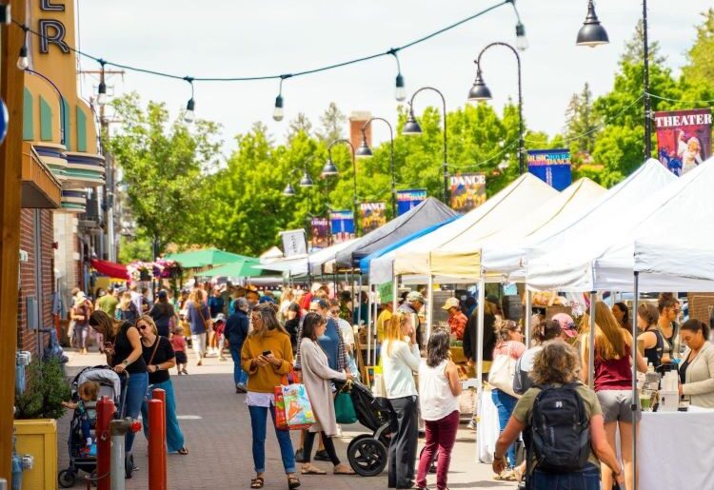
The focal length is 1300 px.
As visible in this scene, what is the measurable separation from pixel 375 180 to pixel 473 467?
59.2 metres

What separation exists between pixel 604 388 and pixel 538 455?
3.25 metres

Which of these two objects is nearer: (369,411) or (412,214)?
(369,411)

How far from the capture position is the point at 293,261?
38.1 m

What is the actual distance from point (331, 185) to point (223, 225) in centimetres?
703

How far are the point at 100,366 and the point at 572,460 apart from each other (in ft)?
22.8

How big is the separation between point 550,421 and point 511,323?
572cm

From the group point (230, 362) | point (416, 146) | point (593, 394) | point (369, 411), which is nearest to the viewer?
point (593, 394)

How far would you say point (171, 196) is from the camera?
2504 inches

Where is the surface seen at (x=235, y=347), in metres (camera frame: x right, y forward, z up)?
(-2.12, 22.78, -1.80)

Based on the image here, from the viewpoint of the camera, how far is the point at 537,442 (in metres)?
7.53

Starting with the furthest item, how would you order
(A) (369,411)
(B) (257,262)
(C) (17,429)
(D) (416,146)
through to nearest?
1. (D) (416,146)
2. (B) (257,262)
3. (A) (369,411)
4. (C) (17,429)

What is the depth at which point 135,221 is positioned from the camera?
6625 centimetres

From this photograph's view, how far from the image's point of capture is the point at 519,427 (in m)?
7.71

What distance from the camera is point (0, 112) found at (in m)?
6.40

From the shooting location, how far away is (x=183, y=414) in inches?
803

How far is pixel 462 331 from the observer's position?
66.8 feet

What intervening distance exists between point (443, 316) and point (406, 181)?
39290 millimetres

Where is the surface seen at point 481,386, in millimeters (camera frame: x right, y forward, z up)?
(1408, 14758, -1607)

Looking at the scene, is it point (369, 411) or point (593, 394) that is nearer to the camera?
point (593, 394)

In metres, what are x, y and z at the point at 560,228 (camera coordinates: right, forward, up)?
(2.23, 14.28, 0.18)

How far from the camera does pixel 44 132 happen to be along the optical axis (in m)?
14.9
